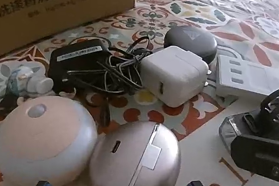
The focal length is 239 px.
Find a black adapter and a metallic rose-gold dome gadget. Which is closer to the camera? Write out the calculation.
Black adapter: pixel (79, 62), depth ≈ 18.4 cm
Metallic rose-gold dome gadget: pixel (134, 169), depth ≈ 12.3 cm
Comparison: 12.3 < 18.4
Answer: metallic rose-gold dome gadget
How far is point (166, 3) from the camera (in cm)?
33.3
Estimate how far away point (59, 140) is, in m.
0.14
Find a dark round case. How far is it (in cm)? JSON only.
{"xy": [190, 42], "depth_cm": 20.7}
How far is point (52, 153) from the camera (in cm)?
13.4
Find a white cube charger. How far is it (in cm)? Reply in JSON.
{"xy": [175, 79], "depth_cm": 17.0}
